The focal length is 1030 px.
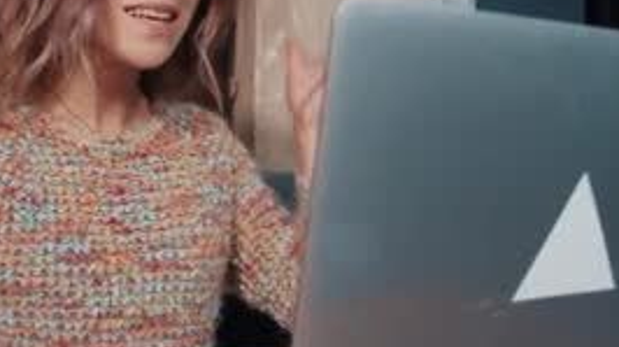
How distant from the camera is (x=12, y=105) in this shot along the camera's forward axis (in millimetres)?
1322

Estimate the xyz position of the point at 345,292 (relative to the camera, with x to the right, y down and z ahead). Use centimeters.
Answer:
(2, 6, 50)

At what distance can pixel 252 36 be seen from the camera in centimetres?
184

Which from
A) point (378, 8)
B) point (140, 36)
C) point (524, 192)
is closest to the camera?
point (378, 8)

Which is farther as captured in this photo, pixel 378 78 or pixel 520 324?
pixel 520 324

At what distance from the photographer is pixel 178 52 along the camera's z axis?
1.60m

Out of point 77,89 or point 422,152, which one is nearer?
point 422,152

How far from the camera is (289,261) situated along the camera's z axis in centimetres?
141

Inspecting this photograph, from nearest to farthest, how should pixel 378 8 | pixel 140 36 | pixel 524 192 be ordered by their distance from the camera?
pixel 378 8, pixel 524 192, pixel 140 36

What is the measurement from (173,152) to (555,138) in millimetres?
865

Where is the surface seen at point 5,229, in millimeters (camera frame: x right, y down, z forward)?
(-367, 67, 1233)

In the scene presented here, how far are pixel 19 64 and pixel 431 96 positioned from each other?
3.11 ft

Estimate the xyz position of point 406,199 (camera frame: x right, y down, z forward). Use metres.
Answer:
(0.05, 0.01, 0.51)

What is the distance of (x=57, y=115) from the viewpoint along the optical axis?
4.41ft

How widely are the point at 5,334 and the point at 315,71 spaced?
0.53m

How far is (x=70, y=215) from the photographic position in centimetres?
126

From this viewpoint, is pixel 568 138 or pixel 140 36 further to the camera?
pixel 140 36

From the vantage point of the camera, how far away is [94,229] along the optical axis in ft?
4.15

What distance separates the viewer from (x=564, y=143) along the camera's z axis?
58cm

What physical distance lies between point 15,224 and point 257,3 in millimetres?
750

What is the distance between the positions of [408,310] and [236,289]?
102 cm

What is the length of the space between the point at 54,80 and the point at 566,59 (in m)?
0.93

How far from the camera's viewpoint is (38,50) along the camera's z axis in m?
1.36
